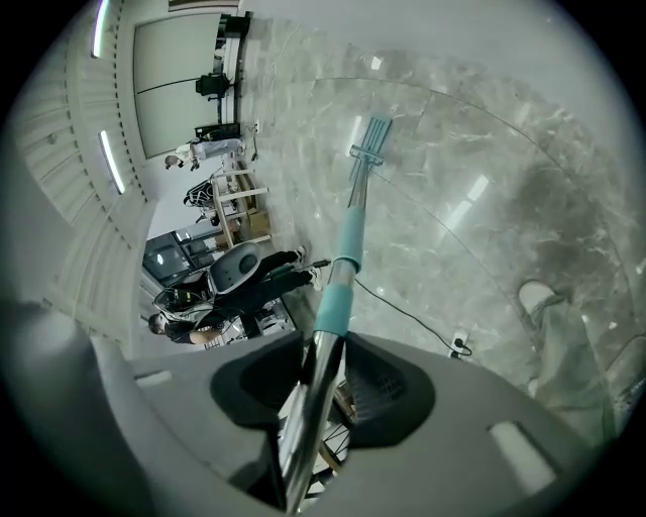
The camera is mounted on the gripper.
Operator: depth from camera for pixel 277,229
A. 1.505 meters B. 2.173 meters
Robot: B
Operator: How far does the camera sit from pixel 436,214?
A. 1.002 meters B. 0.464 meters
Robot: B
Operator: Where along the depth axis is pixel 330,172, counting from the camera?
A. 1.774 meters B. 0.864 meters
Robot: B
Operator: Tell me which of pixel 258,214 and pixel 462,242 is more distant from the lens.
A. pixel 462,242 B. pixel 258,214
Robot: B
